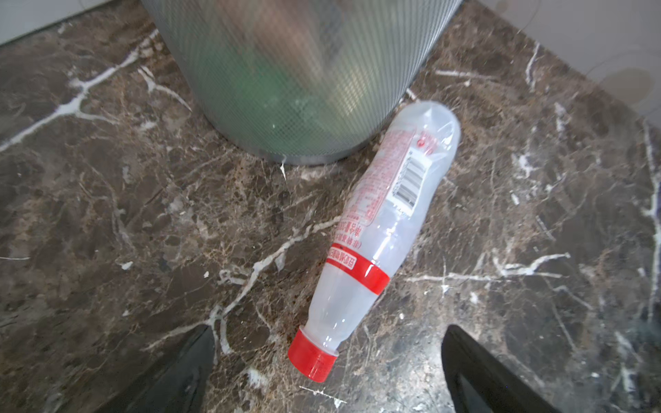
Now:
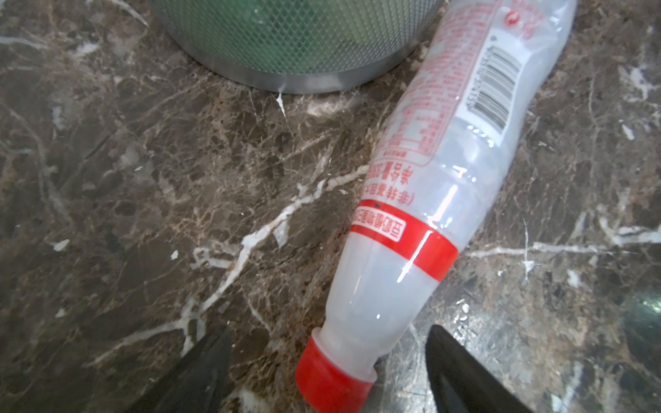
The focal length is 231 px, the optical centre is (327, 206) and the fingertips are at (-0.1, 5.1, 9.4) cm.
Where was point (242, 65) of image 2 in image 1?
[258, 147]
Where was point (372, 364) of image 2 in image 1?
[336, 346]
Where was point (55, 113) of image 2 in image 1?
[124, 171]
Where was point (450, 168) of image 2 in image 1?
[382, 228]
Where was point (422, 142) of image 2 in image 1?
[367, 212]
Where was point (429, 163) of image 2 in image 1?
[370, 224]
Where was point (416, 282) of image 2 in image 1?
[364, 297]
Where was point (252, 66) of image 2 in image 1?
[265, 149]
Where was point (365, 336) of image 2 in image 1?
[332, 330]
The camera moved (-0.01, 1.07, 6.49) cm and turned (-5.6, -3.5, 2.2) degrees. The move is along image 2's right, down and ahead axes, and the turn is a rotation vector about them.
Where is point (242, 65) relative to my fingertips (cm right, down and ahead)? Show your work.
Match in image 1: (258, 147)
Lens distortion: small
With the camera's turn undone = (258, 147) rotated by (5.6, 3.5, -2.2) degrees = (269, 126)
Parallax in y = 126 - 65 = 61 px
Pixels from centre = 126 - 206 = -80 px
Depth = (focal length * move down - pixels from centre * move ahead) / parallax = (231 * 1.07 - (-80) * 6.49) / 61 = (247.17 - (-519.2)) / 61 = 766.37 / 61 = 12.6 cm
Right of the camera ≈ -4.7 cm
Down from the camera ≈ -7.2 cm
Offset = (right, down, depth) - fingertips = (-4.7, -7.2, 12.6) - (-0.1, 5.1, 9.4) = (-4.6, -12.3, 3.2) cm
Would the fingertips close on that exact spot? no
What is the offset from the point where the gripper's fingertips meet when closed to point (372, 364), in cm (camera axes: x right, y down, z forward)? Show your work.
Match in image 1: (336, 346)
Lens distortion: small, but non-square pixels can throw off triangulation
Depth ≈ 9.1 cm
Right of the camera ≈ 1.8 cm
Down from the camera ≈ 5.8 cm
Offset = (right, down, depth) - fingertips = (1.8, 5.8, 9.1) - (-0.1, 5.1, 9.4) = (1.9, 0.7, -0.3) cm
Would the fingertips close on that exact spot? yes
